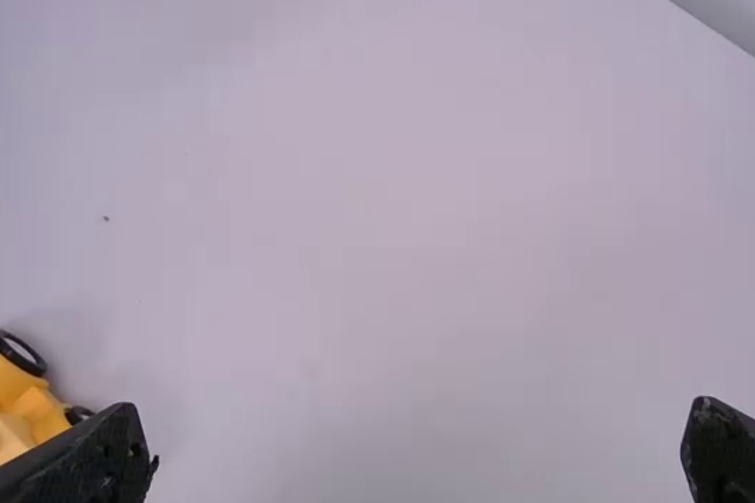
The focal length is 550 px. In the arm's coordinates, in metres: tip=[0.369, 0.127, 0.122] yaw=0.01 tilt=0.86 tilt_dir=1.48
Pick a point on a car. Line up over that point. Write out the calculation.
Car: pixel (2, 389)
Going straight down, the gripper lands at: (376, 453)
Gap right in the picture ≈ -0.149 m
Gap up in the picture ≈ 0.023 m
Picture right, in the arm's axes = (cos(yaw), sin(yaw)) = (cos(0.01), sin(0.01)) = (1.000, 0.010)
Picture up, in the arm's axes = (-sin(yaw), cos(yaw)) = (-0.010, 1.000)
Move = gap right × picture right + gap up × picture up = -0.149 × (1.000, 0.010) + 0.023 × (-0.010, 1.000) = (-0.149, 0.022) m
Goal = tip + move = (0.369, 0.127) + (-0.149, 0.022) = (0.220, 0.149) m
Length of the move = √((-0.149)² + 0.022²) = 0.151 m
Lined up before moving (within 0.02 m)? 0.151 ≥ 0.02, so no
